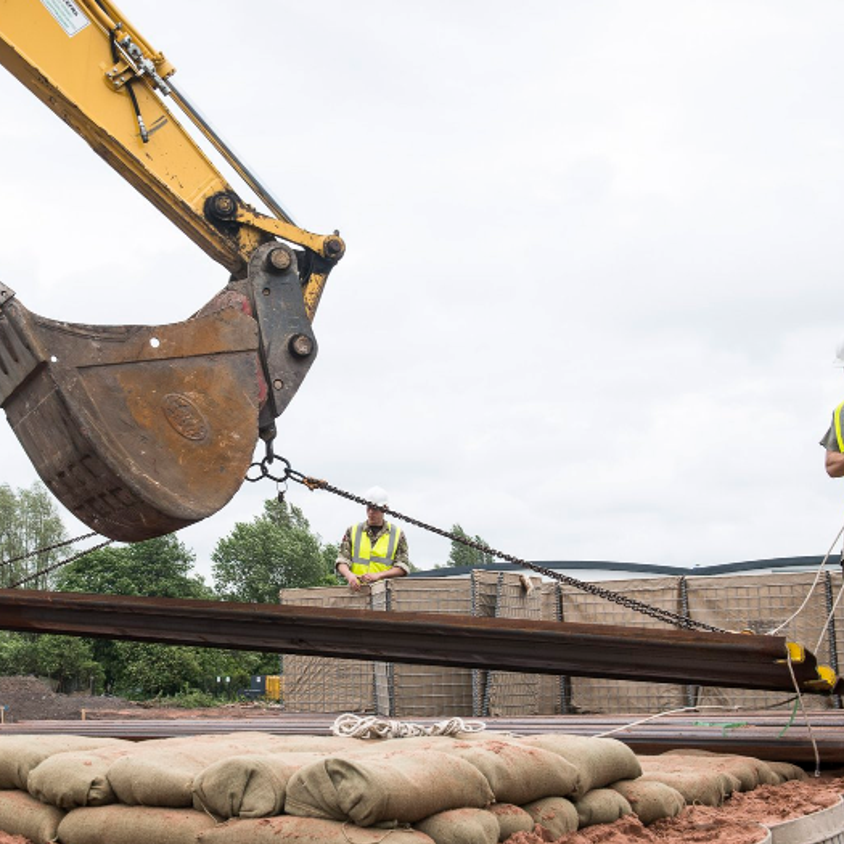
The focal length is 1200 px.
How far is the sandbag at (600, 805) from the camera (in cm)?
371.9
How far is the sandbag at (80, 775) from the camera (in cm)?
353.7
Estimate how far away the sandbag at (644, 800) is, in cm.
388.5
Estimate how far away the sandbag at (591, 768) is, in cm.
386.9
